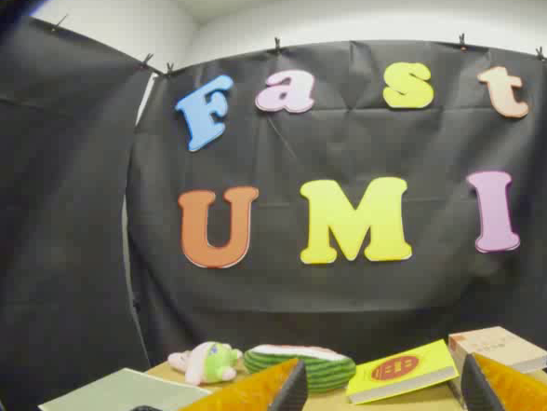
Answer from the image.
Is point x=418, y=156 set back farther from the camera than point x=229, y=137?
nope

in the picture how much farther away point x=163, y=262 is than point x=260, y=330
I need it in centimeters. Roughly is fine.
16

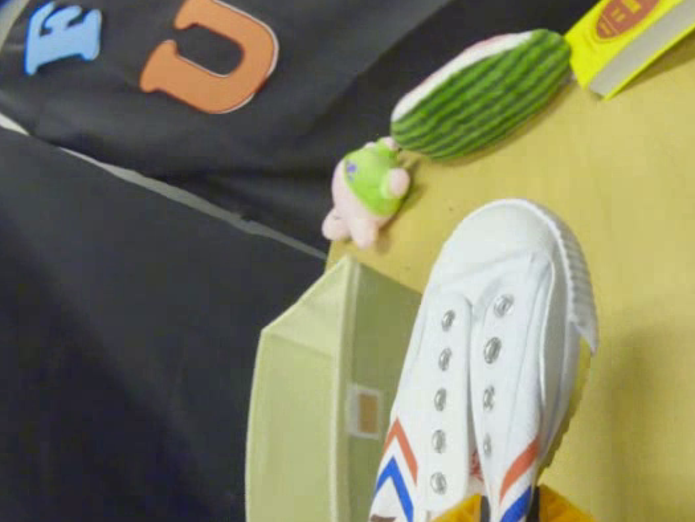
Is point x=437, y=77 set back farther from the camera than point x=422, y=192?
nope

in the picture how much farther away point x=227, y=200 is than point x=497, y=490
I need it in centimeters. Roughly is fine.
104

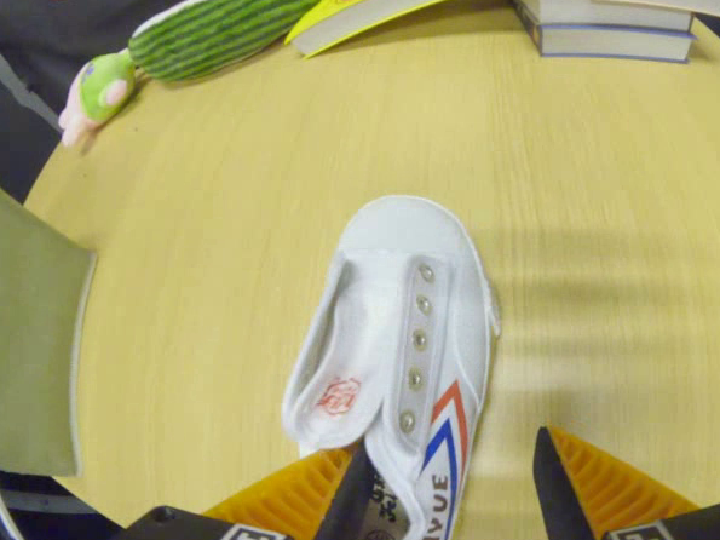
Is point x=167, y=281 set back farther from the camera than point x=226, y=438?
yep

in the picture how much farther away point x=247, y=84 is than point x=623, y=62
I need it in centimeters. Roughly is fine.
15

